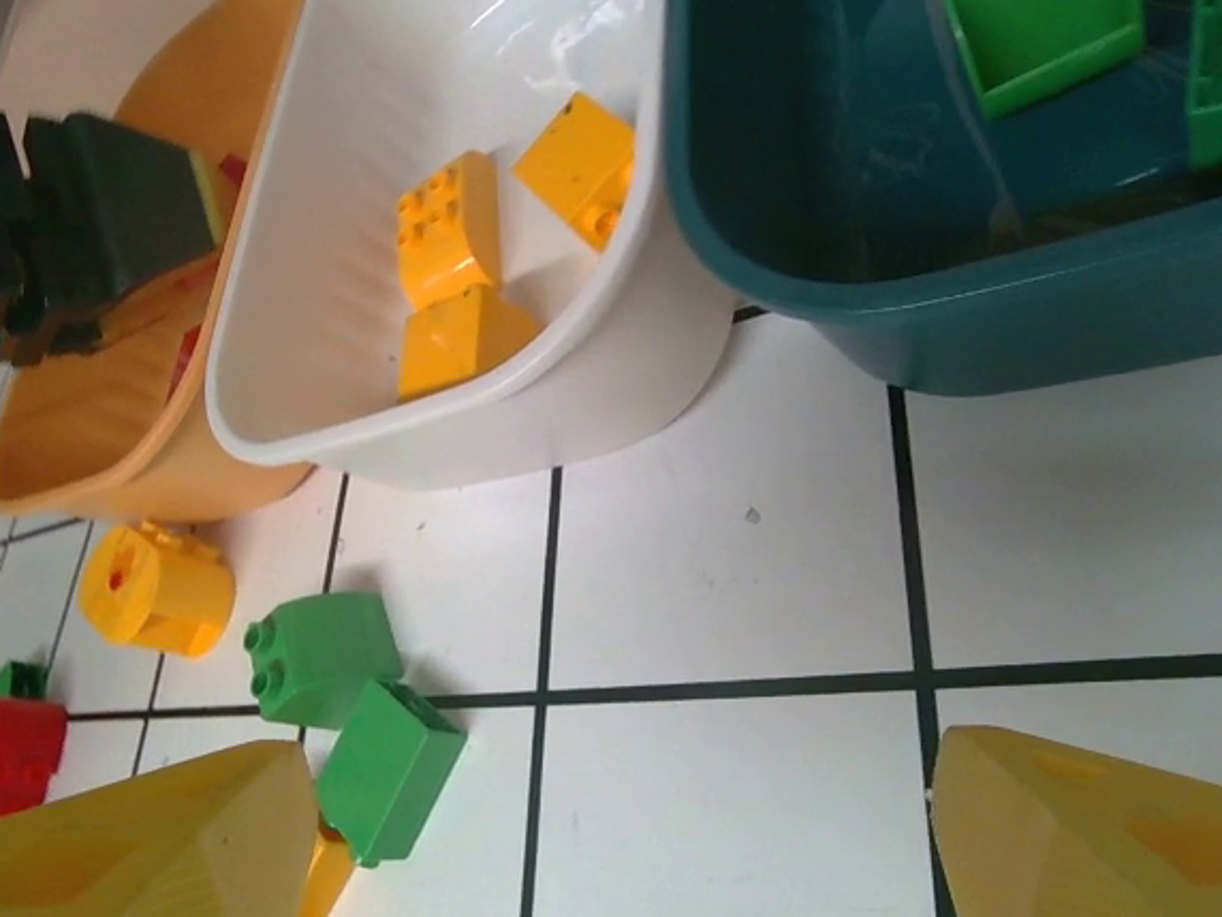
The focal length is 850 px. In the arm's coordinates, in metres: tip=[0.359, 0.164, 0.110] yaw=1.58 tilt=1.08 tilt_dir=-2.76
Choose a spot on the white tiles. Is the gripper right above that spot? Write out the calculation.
White tiles: at (772, 588)
Where the gripper would land: (902, 839)
Gap right in the picture: about -0.019 m
Gap up in the picture: about 0.056 m
Picture right, in the arm's axes = (cos(yaw), sin(yaw)) = (cos(1.58), sin(1.58)) = (-0.009, 1.000)
Picture up, in the arm's axes = (-sin(yaw), cos(yaw)) = (-1.000, -0.009)
Move = gap right * picture right + gap up * picture up = -0.019 * (-0.009, 1.000) + 0.056 * (-1.000, -0.009) = (-0.056, -0.020) m
Target = tip + move = (0.359, 0.164) + (-0.056, -0.020) = (0.303, 0.144) m
Length of the move = sqrt((-0.056)^2 + (-0.020)^2) = 0.059 m
Lined up (within 0.02 m)? 0.059 >= 0.02, so no
